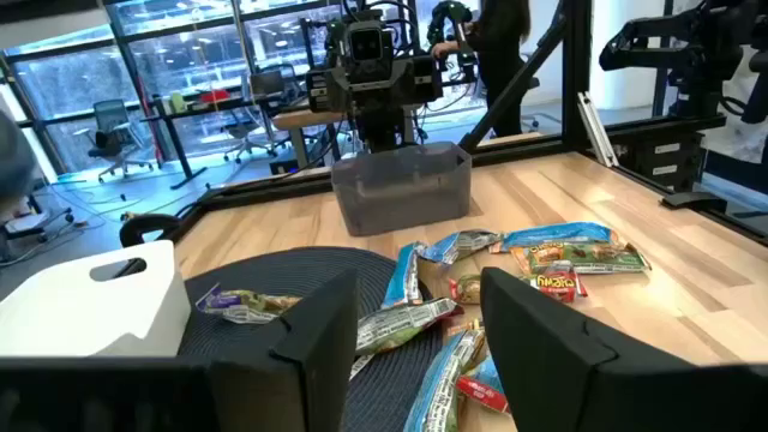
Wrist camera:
Input: how far from the grey bin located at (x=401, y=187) are the gripper tips right now
Output: 43.0 cm.
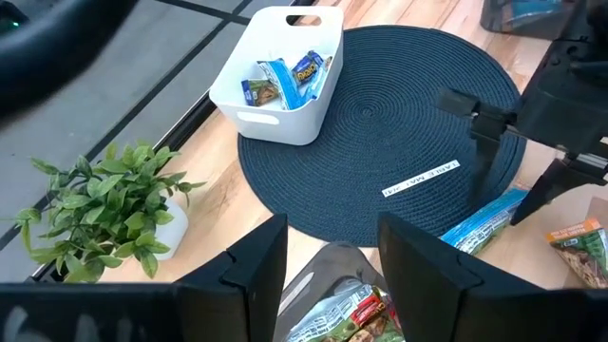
Input: how far from the thin white label strip are the gripper tips right now
Output: 30.6 cm.
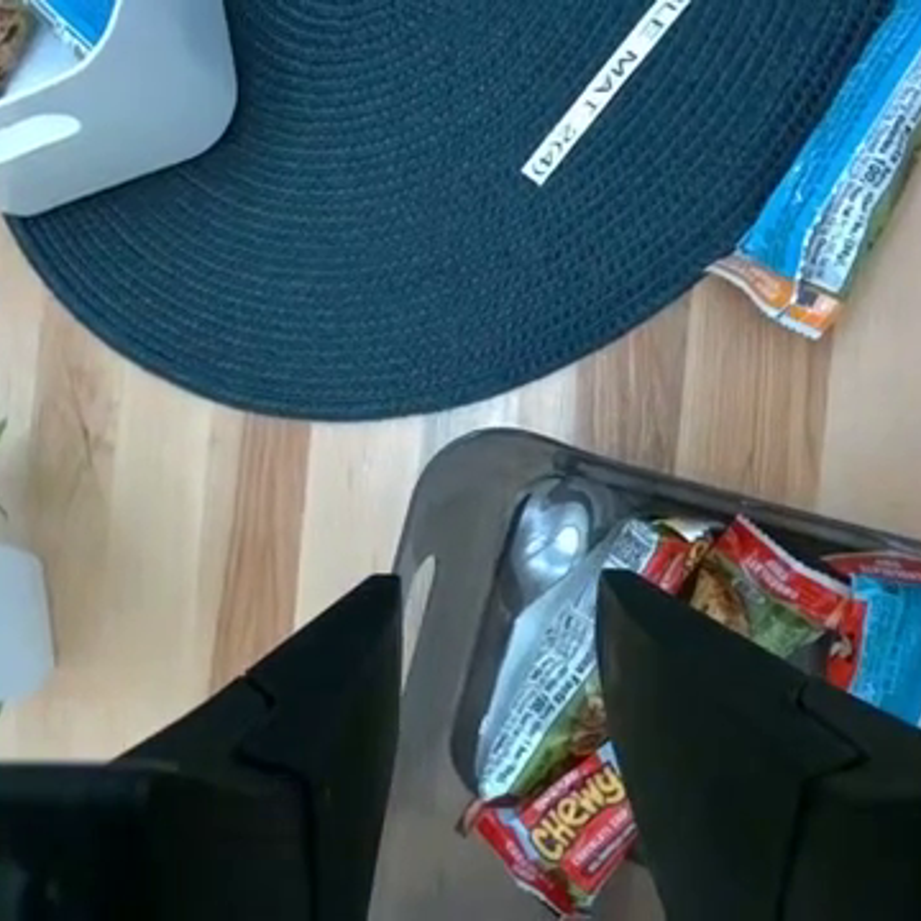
Input: how far from the white rounded square plastic box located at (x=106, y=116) are the gripper tips right now
Output: 25.4 cm.
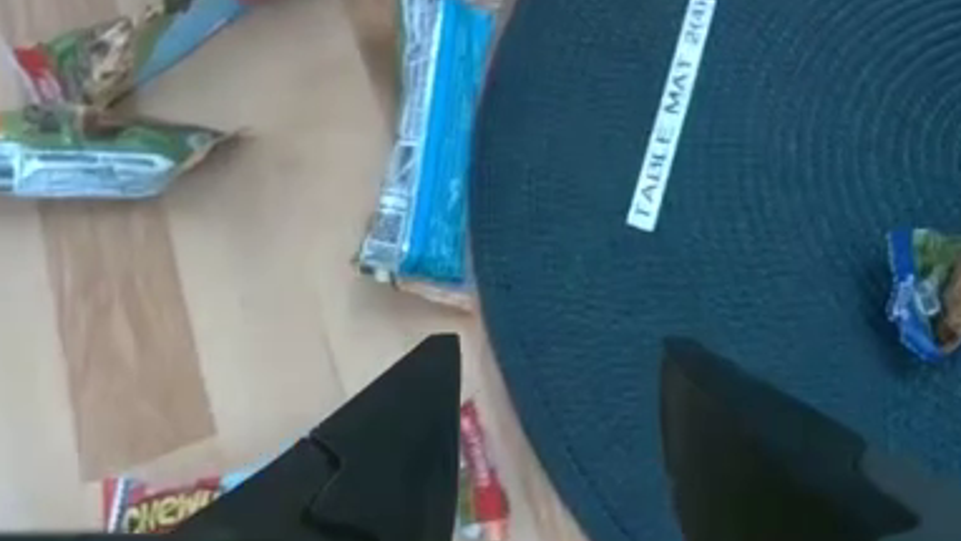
Input: how far from the wrapper located at (x=46, y=149) are the gripper tips right now
Output: 25.4 cm.
